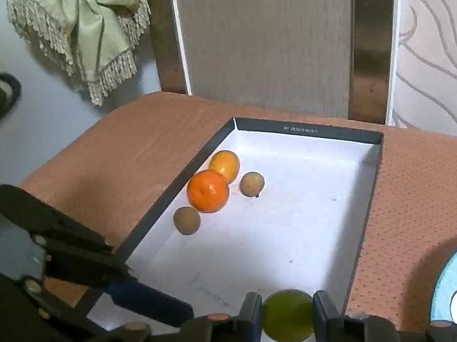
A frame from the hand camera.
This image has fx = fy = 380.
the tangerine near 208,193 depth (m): 0.338
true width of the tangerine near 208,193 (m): 0.039
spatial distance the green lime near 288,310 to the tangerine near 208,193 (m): 0.216
